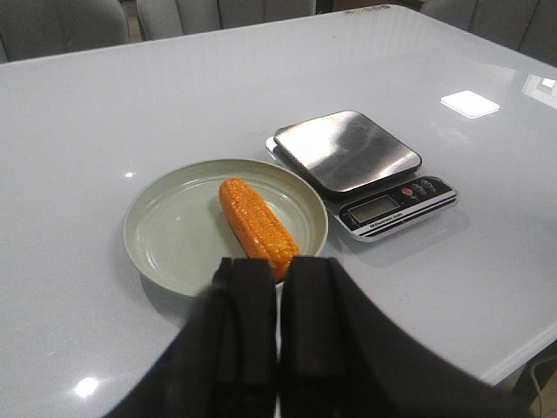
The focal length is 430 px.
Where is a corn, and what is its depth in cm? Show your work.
Pixel: (264, 237)
Endpoints: (239, 241), (274, 214)
Size in pixels = √((274 - 239)² + (241 - 214)²) = 44 px
True size ≈ 4.0 cm
Distance from the camera = focal length × true size / size in pixels = 430 × 4.0 / 44 = 39.1 cm
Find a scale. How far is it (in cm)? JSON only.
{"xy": [359, 167], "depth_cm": 47.9}
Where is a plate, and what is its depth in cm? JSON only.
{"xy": [178, 235], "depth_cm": 42.6}
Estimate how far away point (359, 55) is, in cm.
83.8
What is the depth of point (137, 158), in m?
0.544
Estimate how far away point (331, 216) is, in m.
0.467
